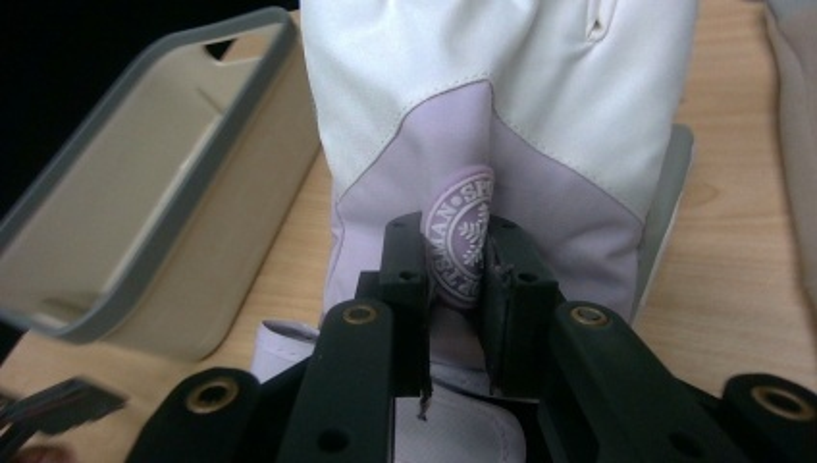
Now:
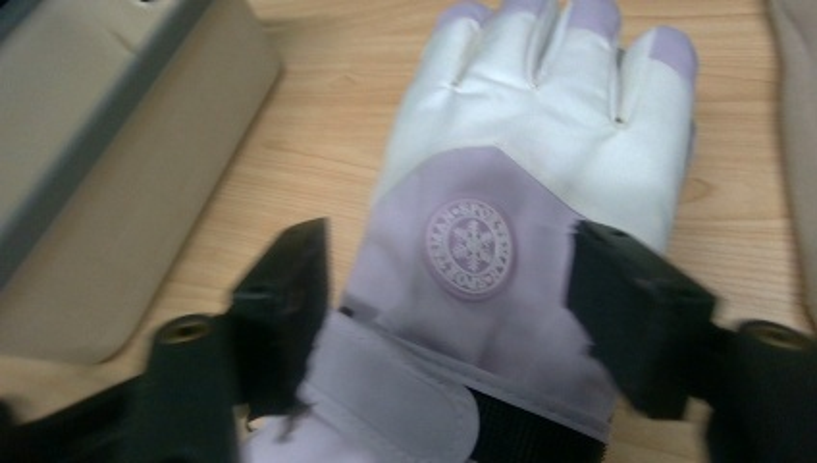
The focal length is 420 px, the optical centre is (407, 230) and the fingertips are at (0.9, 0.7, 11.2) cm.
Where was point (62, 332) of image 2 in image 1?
[176, 332]
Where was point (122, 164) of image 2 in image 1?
[219, 196]
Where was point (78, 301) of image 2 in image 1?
[187, 307]
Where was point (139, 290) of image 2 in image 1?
[230, 299]
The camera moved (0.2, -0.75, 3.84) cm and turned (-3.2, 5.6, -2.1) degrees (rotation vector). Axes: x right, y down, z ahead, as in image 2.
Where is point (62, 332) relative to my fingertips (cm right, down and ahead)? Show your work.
Match in image 1: (176, 332)
Lens distortion: small
With the camera's turn undone = (176, 332) rotated by (3.2, -5.6, 2.1) degrees = (119, 303)
Parallax in x = 119 - 62 = 57 px
Pixels from centre = 119 - 407 = -288 px
Depth = (focal length * move right - pixels from centre * move ahead) / parallax = (420 * 0.2 - (-288) * 3.84) / 57 = (84 - (-1105.92)) / 57 = 1189.92 / 57 = 20.9 cm
Right of the camera ≈ -17.4 cm
Down from the camera ≈ 5.1 cm
Offset = (right, down, depth) - fingertips = (-17.4, 5.1, 20.9) - (0.9, 0.7, 11.2) = (-18.3, 4.4, 9.7) cm
Would closing now pinch that exact spot? no
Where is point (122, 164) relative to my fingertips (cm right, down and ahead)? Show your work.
Match in image 1: (219, 196)
Lens distortion: small
With the camera's turn undone = (219, 196) rotated by (3.2, -5.6, 2.1) degrees = (168, 162)
Parallax in x = 168 - 122 = 46 px
Pixels from centre = 168 - 407 = -239 px
Depth = (focal length * move right - pixels from centre * move ahead) / parallax = (420 * 0.2 - (-239) * 3.84) / 46 = (84 - (-917.76)) / 46 = 1001.76 / 46 = 21.8 cm
Right of the camera ≈ -15.0 cm
Down from the camera ≈ -3.4 cm
Offset = (right, down, depth) - fingertips = (-15.0, -3.4, 21.8) - (0.9, 0.7, 11.2) = (-15.9, -4.1, 10.6) cm
Would closing now pinch that exact spot? no
